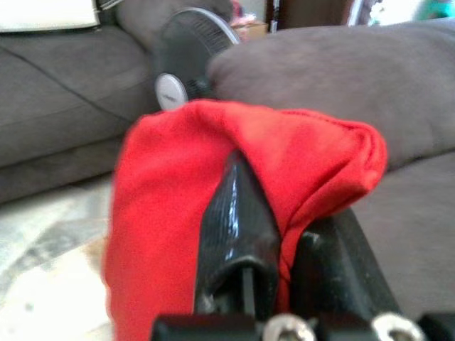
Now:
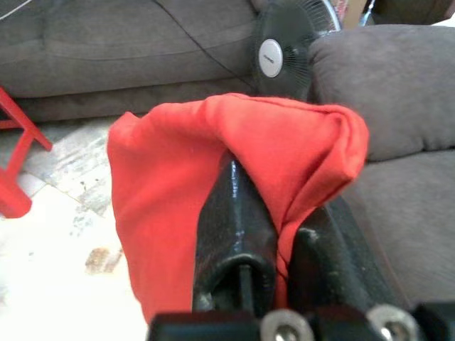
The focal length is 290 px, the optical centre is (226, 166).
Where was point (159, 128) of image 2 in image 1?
moved
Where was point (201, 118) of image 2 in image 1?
moved
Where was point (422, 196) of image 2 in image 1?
[413, 238]
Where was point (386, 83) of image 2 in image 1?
[316, 91]
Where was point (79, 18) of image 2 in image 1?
out of view
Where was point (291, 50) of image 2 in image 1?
[194, 84]
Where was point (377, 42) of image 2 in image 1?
[288, 45]
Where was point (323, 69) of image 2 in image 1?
[231, 90]
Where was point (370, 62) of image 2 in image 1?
[287, 68]
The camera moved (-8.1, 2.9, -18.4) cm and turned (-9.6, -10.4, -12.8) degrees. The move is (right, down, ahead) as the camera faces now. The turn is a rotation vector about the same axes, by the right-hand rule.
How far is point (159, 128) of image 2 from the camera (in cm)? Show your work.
In image 1: it moved, so can't triangulate
Estimated depth ≈ 11.4 cm
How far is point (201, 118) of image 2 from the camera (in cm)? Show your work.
In image 1: it moved, so can't triangulate
Estimated depth ≈ 8.7 cm
